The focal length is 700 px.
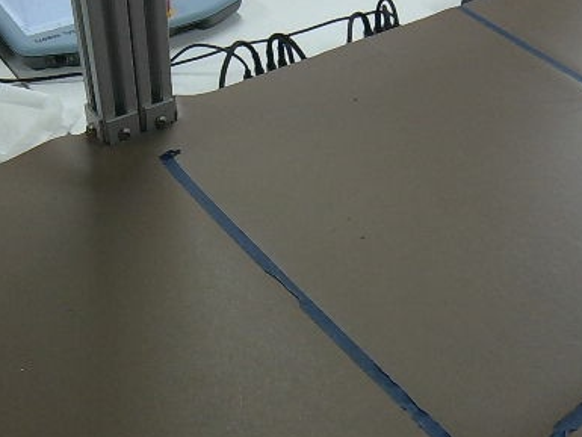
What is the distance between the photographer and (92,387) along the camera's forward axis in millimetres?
403

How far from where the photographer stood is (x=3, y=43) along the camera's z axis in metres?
0.86

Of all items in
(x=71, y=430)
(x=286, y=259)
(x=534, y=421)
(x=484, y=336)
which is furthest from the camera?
(x=286, y=259)

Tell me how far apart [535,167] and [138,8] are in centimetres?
33.7

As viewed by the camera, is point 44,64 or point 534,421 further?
point 44,64

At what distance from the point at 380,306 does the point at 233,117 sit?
232mm

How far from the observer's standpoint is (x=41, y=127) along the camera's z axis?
730mm

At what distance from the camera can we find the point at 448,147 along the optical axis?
60.2cm

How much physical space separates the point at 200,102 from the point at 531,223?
0.967ft

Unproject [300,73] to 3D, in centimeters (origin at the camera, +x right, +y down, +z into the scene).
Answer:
(0.8, -13.5, 67.0)

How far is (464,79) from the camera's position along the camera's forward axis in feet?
2.24

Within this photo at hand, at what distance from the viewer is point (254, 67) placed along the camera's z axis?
0.82 metres

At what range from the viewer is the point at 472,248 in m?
0.51

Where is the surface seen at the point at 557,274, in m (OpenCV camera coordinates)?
(0.188, 0.040, 0.497)

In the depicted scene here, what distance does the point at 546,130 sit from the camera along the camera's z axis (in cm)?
62.9

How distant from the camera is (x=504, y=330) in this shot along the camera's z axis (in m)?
0.46

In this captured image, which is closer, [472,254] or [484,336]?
[484,336]

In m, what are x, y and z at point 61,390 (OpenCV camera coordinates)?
(-0.133, 0.100, 0.400)

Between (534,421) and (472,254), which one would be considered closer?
(534,421)

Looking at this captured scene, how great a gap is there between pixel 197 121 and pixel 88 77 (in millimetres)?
101

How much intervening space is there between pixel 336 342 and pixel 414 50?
38.1 centimetres

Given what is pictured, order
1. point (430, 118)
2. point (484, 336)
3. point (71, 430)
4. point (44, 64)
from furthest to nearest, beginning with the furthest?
point (44, 64) → point (430, 118) → point (484, 336) → point (71, 430)

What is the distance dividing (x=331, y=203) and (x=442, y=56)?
10.14 inches
